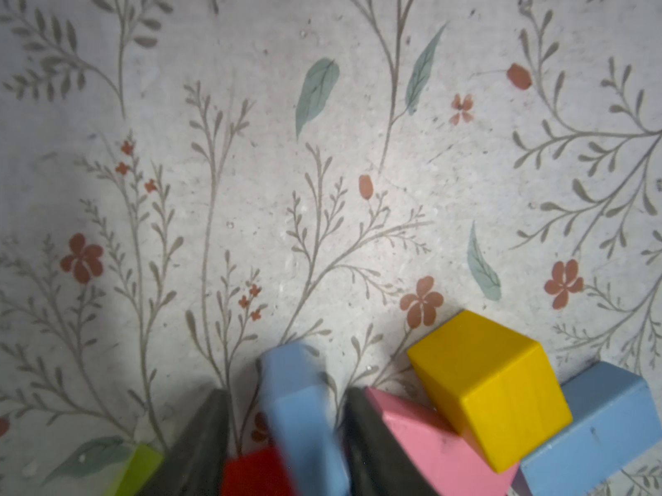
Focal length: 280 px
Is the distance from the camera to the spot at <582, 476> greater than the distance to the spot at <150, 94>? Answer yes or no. Yes.
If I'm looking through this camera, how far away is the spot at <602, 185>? 12.7 cm.
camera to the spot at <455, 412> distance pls 10.1 cm.
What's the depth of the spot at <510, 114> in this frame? 11.4 cm.
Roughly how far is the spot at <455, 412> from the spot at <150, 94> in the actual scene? 13.8 cm.
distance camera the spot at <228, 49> 8.2 cm.
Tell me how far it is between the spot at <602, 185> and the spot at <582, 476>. 10.7 cm.
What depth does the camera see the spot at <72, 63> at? 7.2 cm.
